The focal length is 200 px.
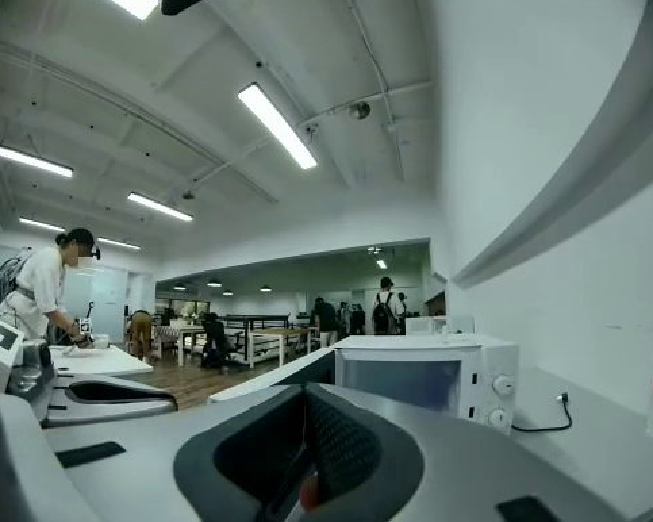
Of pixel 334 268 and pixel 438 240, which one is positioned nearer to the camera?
pixel 438 240

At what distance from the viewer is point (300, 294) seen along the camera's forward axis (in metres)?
4.91

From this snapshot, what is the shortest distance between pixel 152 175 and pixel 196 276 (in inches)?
115.27

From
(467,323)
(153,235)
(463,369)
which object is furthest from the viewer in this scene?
(153,235)

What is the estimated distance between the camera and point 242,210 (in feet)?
14.41

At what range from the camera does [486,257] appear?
1.43m

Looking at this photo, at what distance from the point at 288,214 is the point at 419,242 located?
2.38m

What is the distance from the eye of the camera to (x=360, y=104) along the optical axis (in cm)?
165.2

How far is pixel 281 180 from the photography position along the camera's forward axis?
3432mm

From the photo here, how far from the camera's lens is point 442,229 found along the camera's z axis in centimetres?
269.0

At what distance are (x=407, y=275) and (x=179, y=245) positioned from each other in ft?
21.43

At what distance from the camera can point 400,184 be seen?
10.213 feet

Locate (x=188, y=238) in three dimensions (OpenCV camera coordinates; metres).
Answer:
(-3.912, -0.717, 5.124)

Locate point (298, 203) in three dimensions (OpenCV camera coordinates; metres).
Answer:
(-0.529, -1.102, 3.837)

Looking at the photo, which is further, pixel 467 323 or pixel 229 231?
pixel 229 231

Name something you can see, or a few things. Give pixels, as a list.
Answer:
- door [402, 384]
- microwave [445, 380]

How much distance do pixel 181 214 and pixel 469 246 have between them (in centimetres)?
415.0

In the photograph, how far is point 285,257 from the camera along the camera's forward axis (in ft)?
12.01
